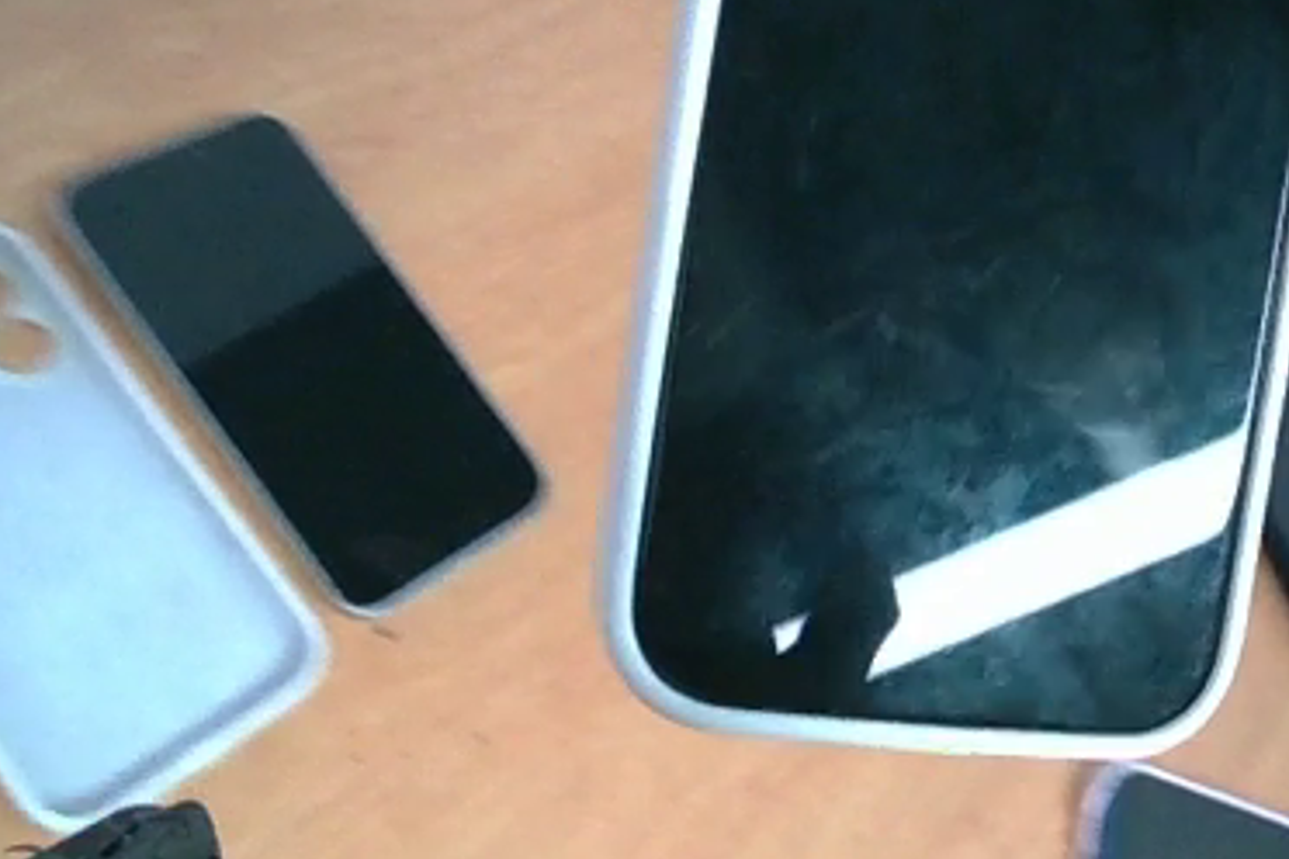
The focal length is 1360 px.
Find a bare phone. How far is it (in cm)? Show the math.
Location: (299, 355)
Opposite edges: (159, 150), (458, 558)
Apparent span = √((458 − 159)² + (558 − 150)²) = 506 px
True span ≈ 14.3 cm
Depth = focal length × true span / apparent span = 1360 × 14.3 / 506 = 38.4 cm
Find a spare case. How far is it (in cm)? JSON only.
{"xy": [5, 510], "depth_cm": 32.7}
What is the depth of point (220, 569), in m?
0.343
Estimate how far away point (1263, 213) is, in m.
0.153
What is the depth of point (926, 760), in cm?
41.8
